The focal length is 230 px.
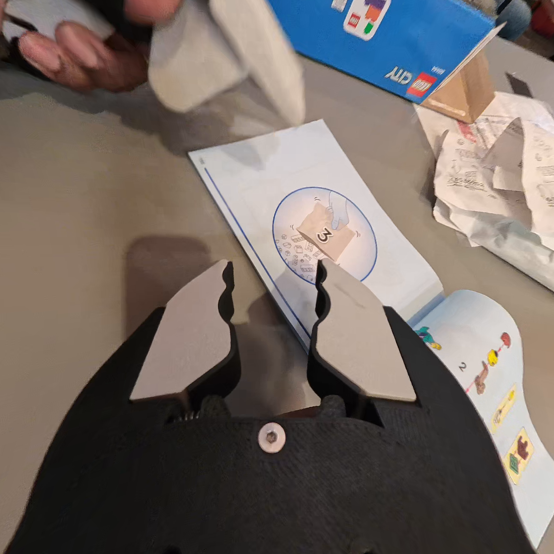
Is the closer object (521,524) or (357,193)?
(521,524)

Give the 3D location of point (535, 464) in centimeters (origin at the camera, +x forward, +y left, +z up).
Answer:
(17.6, -19.6, -14.2)

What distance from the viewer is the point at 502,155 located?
224 mm

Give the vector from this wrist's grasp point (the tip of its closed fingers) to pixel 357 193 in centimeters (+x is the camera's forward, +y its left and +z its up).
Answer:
(5.7, -7.1, 6.4)

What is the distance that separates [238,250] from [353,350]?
0.350 ft

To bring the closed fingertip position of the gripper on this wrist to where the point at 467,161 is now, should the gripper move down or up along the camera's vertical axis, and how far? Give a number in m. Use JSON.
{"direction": "up", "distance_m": 0.109}

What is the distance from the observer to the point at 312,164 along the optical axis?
0.195 metres

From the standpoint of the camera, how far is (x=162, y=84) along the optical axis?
0.108m

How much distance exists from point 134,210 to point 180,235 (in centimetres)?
3.1

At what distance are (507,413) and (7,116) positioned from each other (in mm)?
386

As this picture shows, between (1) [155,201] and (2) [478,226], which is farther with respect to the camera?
(2) [478,226]

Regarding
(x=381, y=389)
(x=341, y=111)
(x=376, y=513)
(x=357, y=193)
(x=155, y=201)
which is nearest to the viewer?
(x=376, y=513)

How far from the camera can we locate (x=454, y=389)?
0.207ft

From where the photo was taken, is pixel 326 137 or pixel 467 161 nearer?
pixel 326 137

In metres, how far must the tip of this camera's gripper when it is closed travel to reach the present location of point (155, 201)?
0.088

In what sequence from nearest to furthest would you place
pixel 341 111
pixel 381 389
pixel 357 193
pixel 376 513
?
pixel 376 513 < pixel 381 389 < pixel 357 193 < pixel 341 111

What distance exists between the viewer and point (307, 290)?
0.163 metres

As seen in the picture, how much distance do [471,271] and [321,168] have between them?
16.8cm

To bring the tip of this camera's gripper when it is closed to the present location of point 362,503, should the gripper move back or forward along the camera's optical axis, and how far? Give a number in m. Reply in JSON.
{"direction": "back", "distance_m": 0.103}

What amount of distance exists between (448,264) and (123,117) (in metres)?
0.283

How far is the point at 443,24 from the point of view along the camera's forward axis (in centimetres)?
19.7

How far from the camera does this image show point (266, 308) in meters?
0.153

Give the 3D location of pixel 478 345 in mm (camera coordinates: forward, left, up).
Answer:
(146, -127, -43)

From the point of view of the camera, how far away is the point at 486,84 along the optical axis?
281 millimetres

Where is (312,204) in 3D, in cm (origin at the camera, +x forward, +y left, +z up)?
(18.4, -2.8, 5.8)

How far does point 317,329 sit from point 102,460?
0.210ft

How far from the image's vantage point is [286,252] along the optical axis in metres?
0.167
